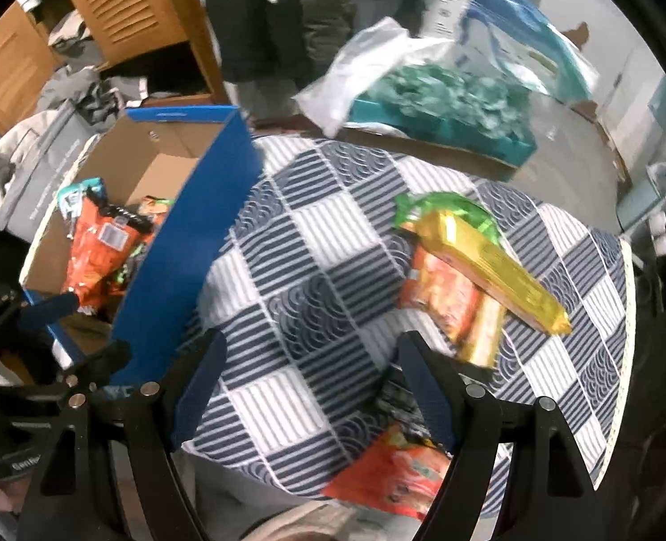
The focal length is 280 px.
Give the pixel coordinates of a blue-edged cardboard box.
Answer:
[199,224]

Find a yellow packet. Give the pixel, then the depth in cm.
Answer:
(493,260), 21.6 cm

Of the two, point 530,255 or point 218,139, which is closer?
point 218,139

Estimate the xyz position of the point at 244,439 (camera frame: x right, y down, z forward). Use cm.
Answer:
(-8.3, 16.7, 22.3)

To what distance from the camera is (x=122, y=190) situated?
12.80 inches

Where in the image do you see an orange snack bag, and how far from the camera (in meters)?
(96,251), 0.216 meters

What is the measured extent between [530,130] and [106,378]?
0.58 m

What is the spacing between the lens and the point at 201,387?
8.1 centimetres

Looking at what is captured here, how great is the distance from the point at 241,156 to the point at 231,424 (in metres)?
0.28

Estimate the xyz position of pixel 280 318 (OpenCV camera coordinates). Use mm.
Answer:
(-52, 48, 269)

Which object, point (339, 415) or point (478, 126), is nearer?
point (339, 415)

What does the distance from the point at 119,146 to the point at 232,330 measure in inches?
12.81

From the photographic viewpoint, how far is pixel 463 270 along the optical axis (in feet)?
0.78

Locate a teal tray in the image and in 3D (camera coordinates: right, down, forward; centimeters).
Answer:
(435, 94), at (14.2, -23.1, 29.4)

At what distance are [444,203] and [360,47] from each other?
0.32 metres

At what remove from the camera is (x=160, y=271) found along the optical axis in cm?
20.8

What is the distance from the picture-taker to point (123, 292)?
253 millimetres

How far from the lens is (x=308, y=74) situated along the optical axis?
444mm

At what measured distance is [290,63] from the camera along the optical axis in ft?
1.41

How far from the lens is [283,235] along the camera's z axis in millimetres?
293

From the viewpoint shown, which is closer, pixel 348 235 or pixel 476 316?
pixel 476 316

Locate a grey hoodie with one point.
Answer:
(78, 93)
